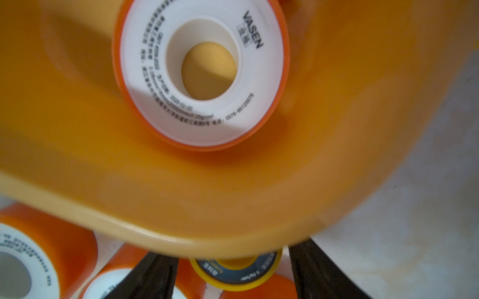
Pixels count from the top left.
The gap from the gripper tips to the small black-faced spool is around 0.019 m.
